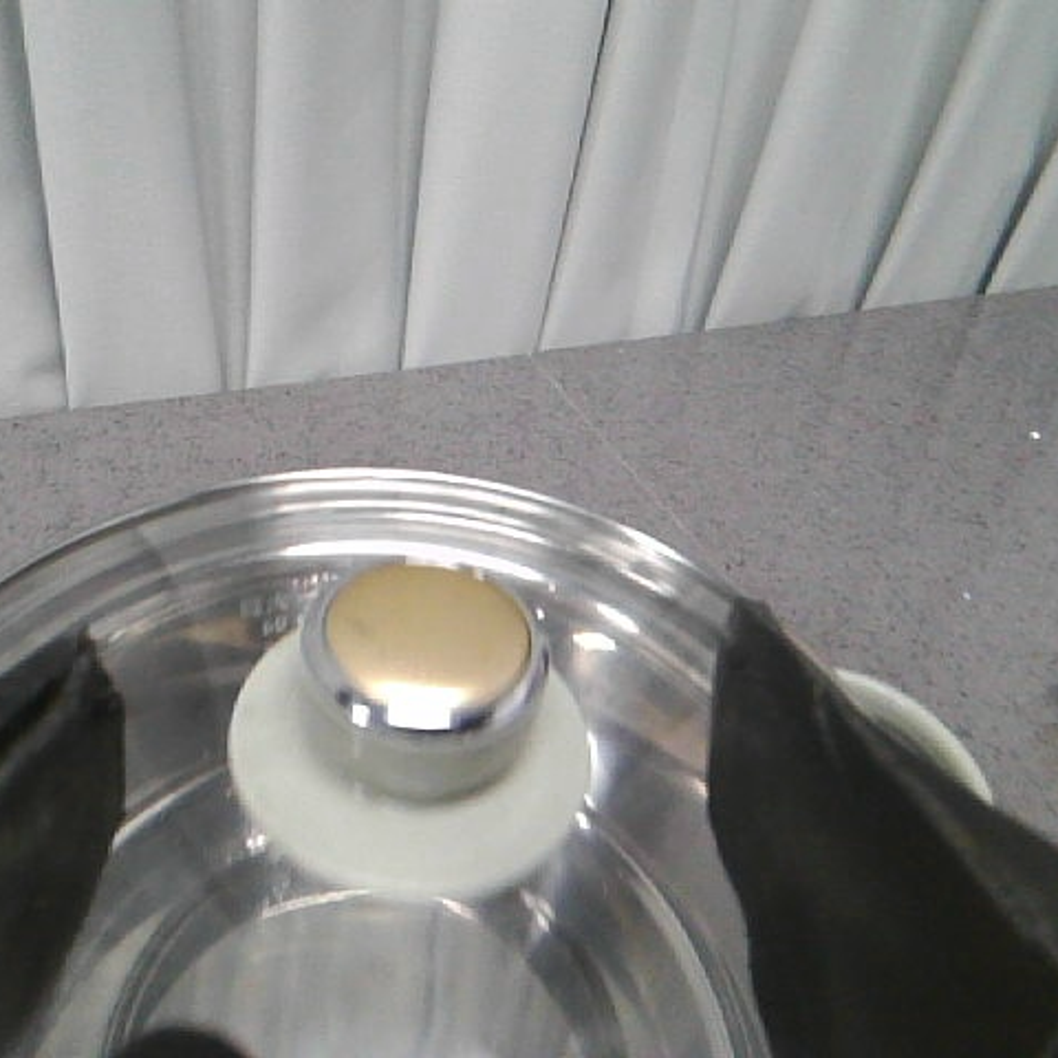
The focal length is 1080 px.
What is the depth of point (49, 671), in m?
0.099
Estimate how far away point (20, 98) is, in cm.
46.9
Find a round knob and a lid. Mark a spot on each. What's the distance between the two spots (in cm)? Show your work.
Round knob: at (426, 655), depth ≈ 18.9 cm
Lid: at (611, 953), depth ≈ 29.3 cm
Gap across the image ≈ 10.8 cm
Depth gap = 29.3 − 18.9 = 10.4 cm
Total distance = √(gap across the image² + depth gap²) = √(10.8² + 10.4²) = 15.0 cm
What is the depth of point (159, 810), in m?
0.294
